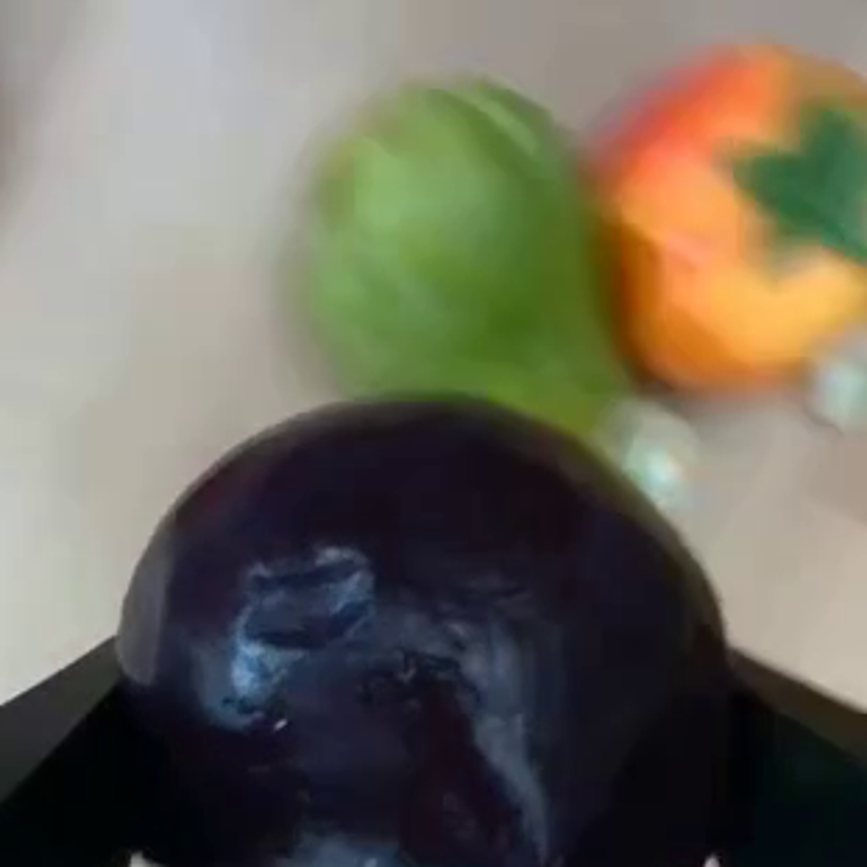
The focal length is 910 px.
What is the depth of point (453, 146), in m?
0.191
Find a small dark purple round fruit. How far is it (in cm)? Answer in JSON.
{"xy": [425, 642], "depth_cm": 7.4}
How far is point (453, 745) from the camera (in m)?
0.072
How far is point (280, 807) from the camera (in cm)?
7.5
